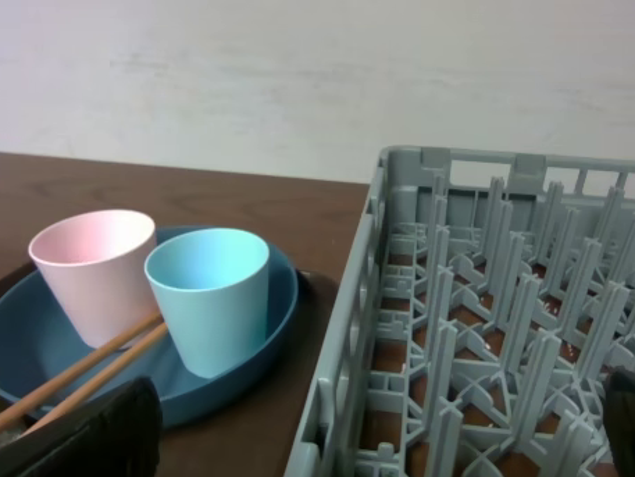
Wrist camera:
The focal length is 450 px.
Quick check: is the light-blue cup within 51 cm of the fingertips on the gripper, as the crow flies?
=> Yep.
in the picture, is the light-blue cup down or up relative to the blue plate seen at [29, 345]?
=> Up.
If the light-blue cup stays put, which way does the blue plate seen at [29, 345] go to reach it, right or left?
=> Right.
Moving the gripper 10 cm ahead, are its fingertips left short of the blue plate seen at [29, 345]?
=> Yep.
